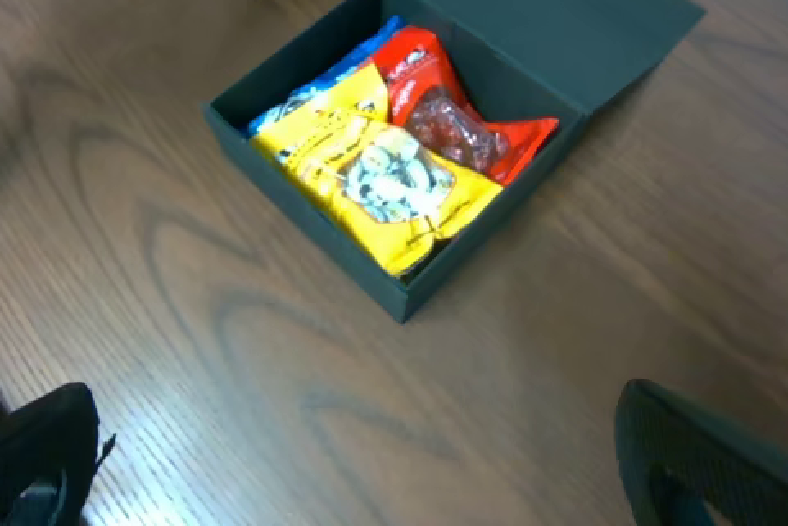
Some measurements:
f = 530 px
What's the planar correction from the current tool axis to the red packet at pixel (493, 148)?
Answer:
Right: 0.098 m, down: 0.031 m
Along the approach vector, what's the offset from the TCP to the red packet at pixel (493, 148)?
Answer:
0.288 m
